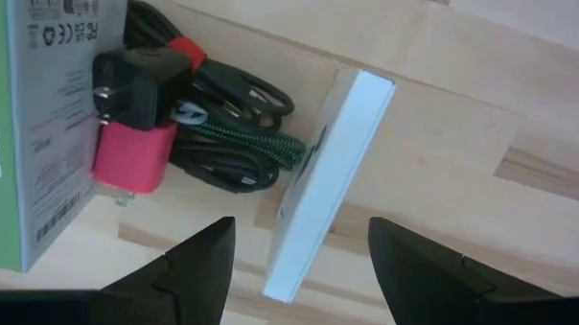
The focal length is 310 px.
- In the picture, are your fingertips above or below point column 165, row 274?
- Above
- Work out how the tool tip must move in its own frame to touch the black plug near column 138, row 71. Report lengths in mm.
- 70 mm to the left, 50 mm up, 48 mm forward
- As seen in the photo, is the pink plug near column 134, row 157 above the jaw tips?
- Yes
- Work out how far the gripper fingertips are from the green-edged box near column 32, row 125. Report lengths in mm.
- Roughly 102 mm
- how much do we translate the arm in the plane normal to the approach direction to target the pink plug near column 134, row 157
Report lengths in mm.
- 84 mm to the left, 6 mm up
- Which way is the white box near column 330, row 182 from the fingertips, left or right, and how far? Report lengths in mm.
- 13 mm to the right
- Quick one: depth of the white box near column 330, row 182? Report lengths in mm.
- Roughly 133 mm
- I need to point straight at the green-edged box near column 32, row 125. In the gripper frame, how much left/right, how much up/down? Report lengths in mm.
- 96 mm to the left, 34 mm up
